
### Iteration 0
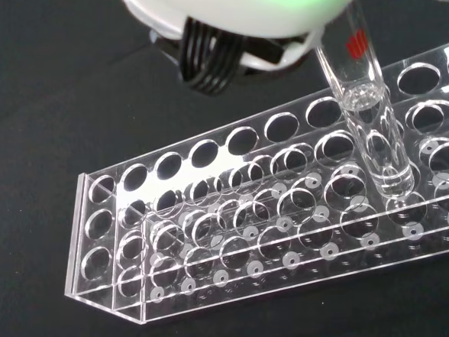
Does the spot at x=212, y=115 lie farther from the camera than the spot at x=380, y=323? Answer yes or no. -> yes

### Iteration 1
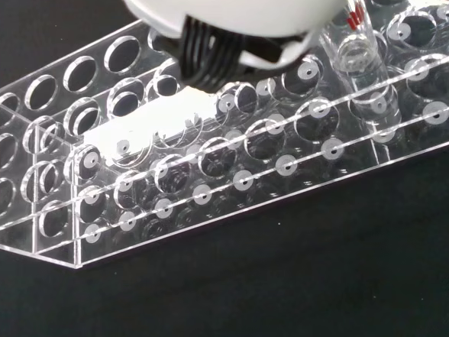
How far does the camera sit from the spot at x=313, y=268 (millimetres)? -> roughly 213 mm
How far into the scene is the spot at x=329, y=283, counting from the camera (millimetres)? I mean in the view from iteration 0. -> roughly 272 mm
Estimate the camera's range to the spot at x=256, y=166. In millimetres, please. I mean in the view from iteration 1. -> roughly 237 mm
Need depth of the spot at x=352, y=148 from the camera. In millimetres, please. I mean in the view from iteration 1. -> roughly 226 mm
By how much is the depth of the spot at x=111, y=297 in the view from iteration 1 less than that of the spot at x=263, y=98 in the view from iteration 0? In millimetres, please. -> 104 mm
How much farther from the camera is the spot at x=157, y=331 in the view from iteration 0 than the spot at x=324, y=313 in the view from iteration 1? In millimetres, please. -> 101 mm
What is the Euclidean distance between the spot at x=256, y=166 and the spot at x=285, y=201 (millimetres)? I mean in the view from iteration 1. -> roughly 23 mm
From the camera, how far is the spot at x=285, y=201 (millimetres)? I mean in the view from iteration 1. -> roughly 230 mm
